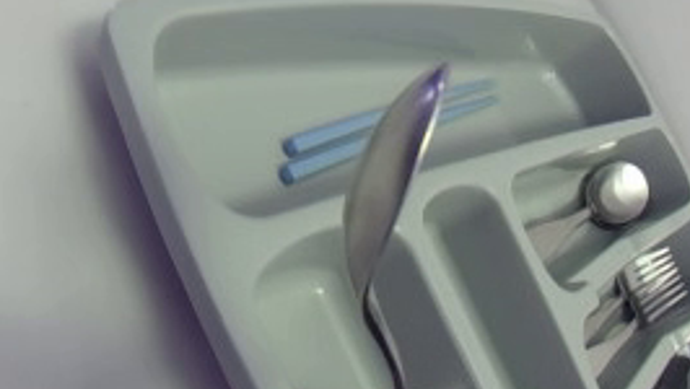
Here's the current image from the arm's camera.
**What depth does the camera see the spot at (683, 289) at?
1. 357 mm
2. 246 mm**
1. 357 mm

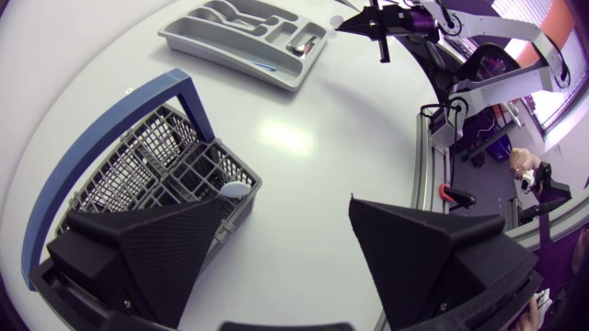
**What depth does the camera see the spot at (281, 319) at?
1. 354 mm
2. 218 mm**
2. 218 mm

